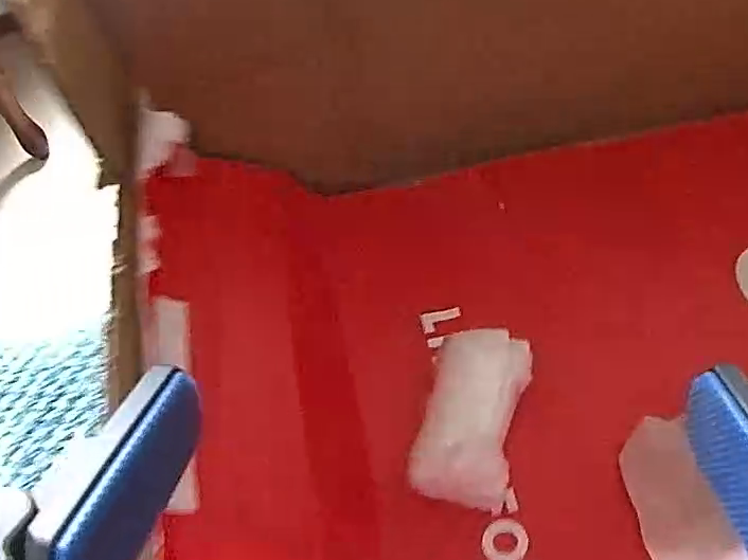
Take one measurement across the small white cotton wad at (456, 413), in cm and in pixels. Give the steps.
Real size: about 2.8 cm
Endpoints: (425, 407), (509, 424)
Size in pixels = sqrt((509 - 425)^2 + (424 - 407)^2) = 86 px
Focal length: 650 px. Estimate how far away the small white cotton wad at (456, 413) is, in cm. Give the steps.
Depth = focal length * real size / size in pixels = 650 * 2.8 / 86 = 21.2 cm
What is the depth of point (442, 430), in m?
0.20
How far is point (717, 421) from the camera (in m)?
0.10
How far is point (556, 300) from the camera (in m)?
0.24
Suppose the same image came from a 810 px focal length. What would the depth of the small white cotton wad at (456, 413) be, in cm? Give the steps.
Depth = focal length * real size / size in pixels = 810 * 2.8 / 86 = 26.4 cm
